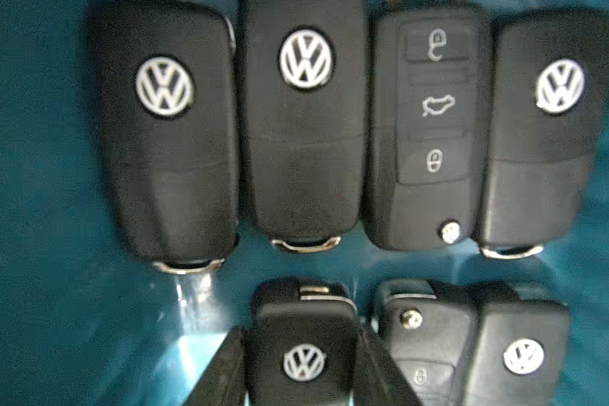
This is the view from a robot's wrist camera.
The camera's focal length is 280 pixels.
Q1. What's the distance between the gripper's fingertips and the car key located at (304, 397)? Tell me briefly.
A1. The distance from the fingertips to the car key located at (304, 397) is 15 mm.

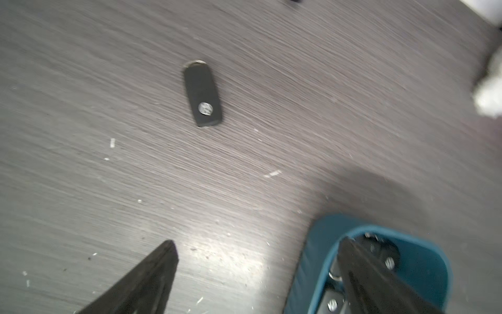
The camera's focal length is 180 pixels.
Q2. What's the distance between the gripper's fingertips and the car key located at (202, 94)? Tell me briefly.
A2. The distance from the fingertips to the car key located at (202, 94) is 157 mm.

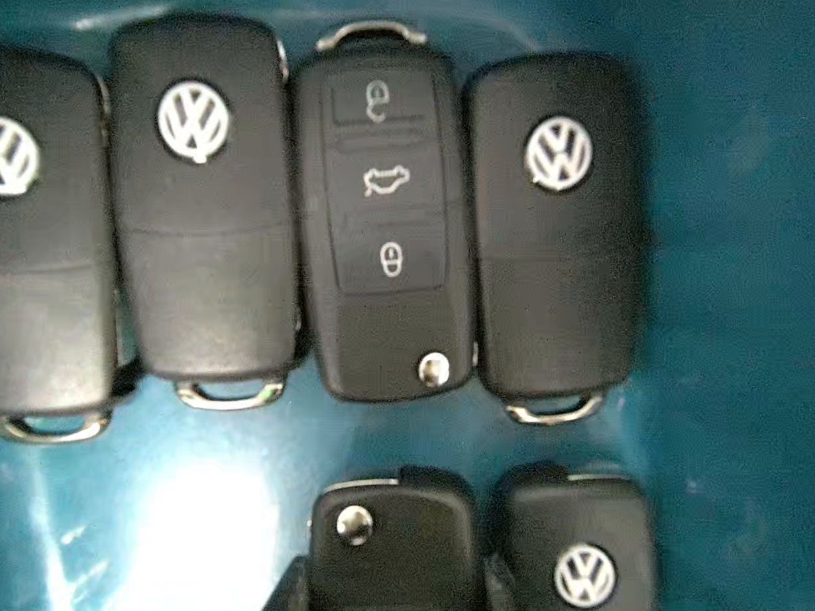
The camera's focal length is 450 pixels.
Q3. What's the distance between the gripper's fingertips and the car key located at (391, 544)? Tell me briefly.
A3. The distance from the fingertips to the car key located at (391, 544) is 23 mm.

